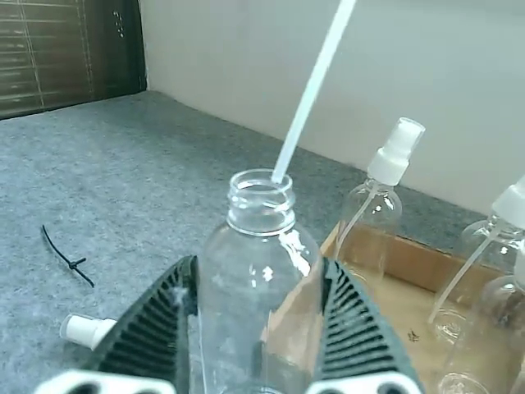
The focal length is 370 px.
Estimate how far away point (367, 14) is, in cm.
43.0
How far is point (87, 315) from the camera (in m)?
0.27
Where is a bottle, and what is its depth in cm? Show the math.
Location: (371, 215)
Endpoints: (350, 192), (401, 208)
Size in pixels = sqrt((401 - 350)^2 + (208 - 192)^2) = 53 px
True size ≈ 3.8 cm
Distance = focal length * true size / size in pixels = 370 * 3.8 / 53 = 26.5 cm
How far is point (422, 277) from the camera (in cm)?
31.0
